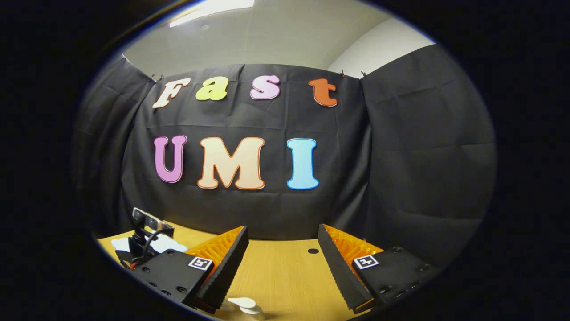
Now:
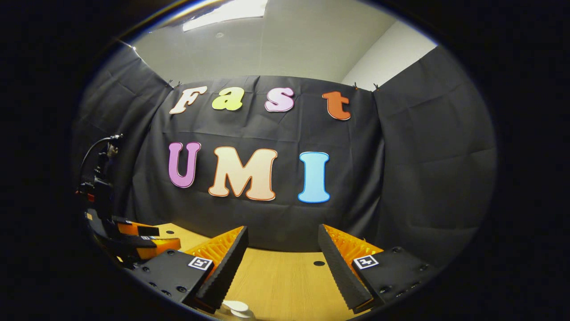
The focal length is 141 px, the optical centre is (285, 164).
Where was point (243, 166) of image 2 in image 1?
[230, 155]
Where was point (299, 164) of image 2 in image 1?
[286, 151]
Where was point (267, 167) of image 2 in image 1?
[255, 155]
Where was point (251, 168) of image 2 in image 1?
[238, 157]
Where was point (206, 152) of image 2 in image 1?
[192, 144]
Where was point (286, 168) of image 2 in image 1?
[274, 155]
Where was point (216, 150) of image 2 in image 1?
[202, 142]
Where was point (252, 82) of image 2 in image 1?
[236, 70]
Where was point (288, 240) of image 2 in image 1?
[281, 228]
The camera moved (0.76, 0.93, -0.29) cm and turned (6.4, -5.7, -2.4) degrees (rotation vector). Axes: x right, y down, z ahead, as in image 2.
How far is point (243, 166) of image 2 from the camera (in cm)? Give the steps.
Same point in image 1: (230, 155)
Lens distortion: small
Without the rotation = (230, 155) rotated by (-6.4, 5.7, 2.4) degrees = (246, 169)
Shift in x = 246 - 243 = 3 px, too small to triangulate
Depth by eye ≈ 74.6 cm
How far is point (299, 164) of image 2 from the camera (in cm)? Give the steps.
Same point in image 1: (286, 151)
Lens distortion: small
Without the rotation = (286, 151) rotated by (-6.4, 5.7, 2.4) degrees = (300, 167)
Shift in y = 167 - 164 = 3 px, too small to triangulate
Depth by eye ≈ 76.5 cm
